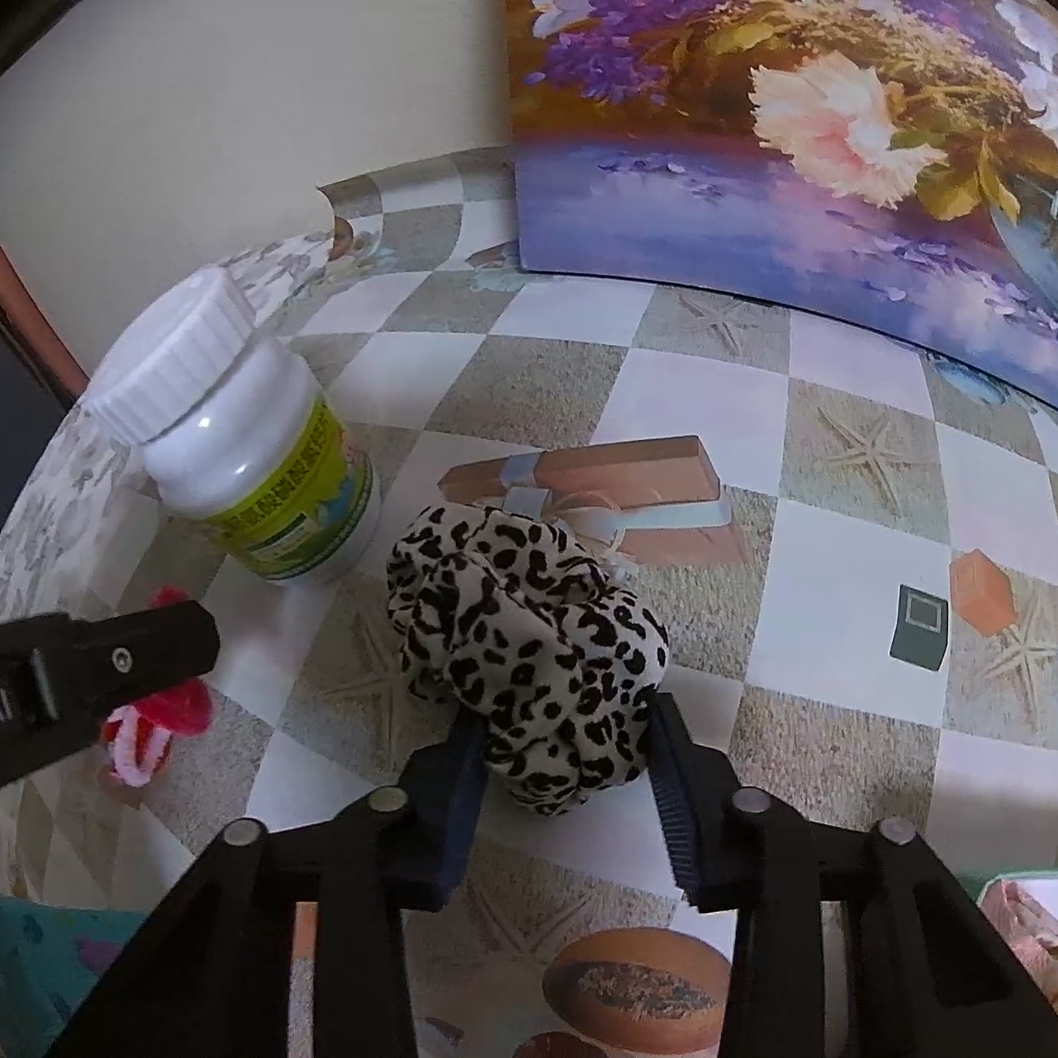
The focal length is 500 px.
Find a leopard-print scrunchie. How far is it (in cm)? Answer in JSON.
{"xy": [510, 622], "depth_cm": 10.4}
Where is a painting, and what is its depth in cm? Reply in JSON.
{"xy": [889, 207], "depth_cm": 13.7}
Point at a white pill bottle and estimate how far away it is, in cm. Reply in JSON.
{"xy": [234, 427], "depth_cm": 10.0}
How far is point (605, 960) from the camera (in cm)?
10.1
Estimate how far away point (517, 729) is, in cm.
10.5
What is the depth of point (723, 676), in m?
0.131
